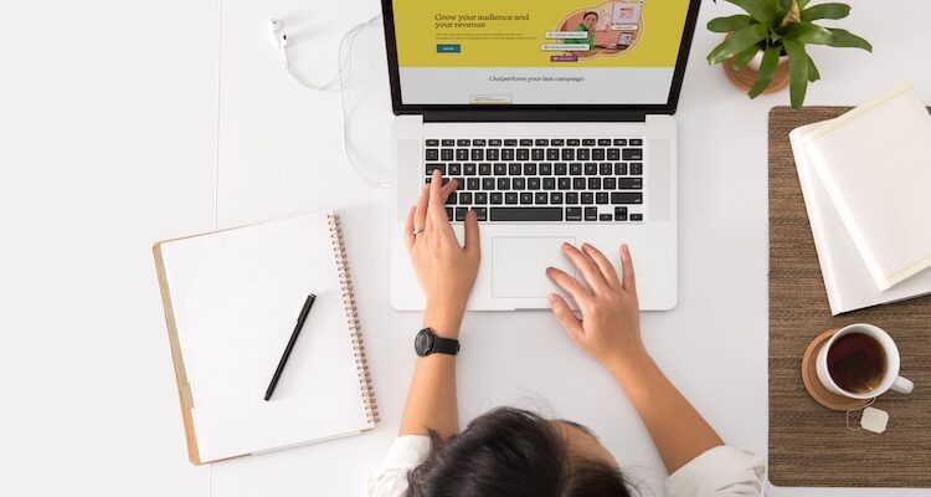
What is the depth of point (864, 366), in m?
0.91
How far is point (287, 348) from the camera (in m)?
0.99
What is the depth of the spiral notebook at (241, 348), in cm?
99.5
